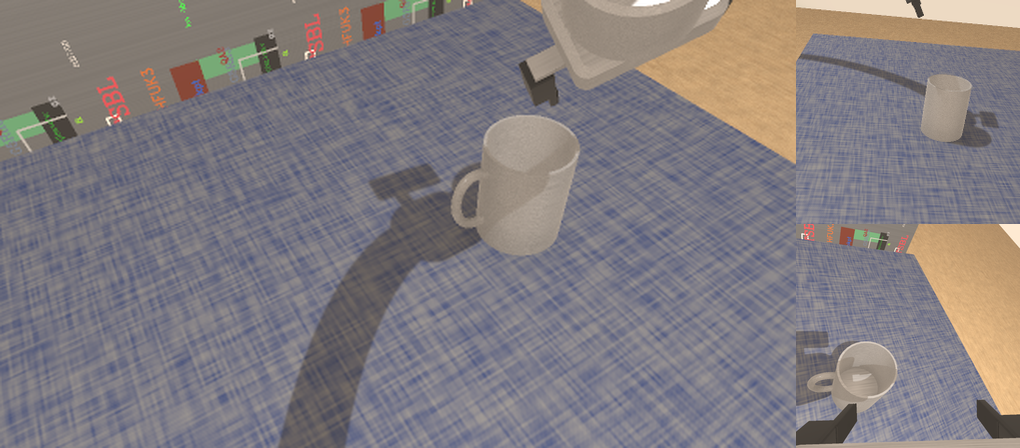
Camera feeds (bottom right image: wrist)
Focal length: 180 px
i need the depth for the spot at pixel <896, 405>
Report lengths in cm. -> Around 37.8 cm.
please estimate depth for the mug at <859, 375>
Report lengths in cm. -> Its depth is about 37.5 cm.
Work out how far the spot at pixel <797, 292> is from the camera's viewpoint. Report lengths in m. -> The spot at pixel <797, 292> sits about 0.423 m away.
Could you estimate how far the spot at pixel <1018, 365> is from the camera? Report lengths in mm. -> Its depth is about 1817 mm.
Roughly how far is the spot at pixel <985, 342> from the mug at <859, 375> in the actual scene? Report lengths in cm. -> Roughly 166.9 cm.
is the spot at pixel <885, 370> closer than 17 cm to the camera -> No.
